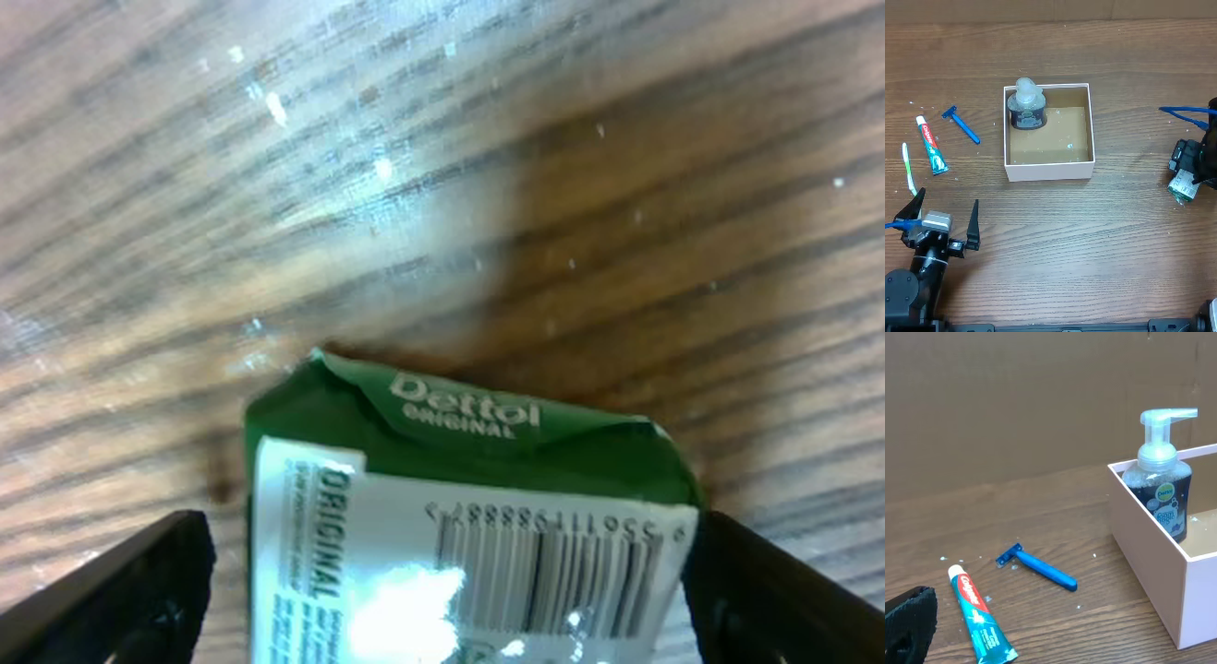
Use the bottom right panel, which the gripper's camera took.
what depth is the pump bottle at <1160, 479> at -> Close to 319 millimetres.
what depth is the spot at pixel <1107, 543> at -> Close to 395 millimetres.
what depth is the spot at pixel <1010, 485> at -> Close to 602 millimetres.
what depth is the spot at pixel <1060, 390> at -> Close to 557 millimetres.
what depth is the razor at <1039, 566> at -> Close to 356 millimetres.
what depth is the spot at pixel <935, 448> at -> Close to 581 millimetres.
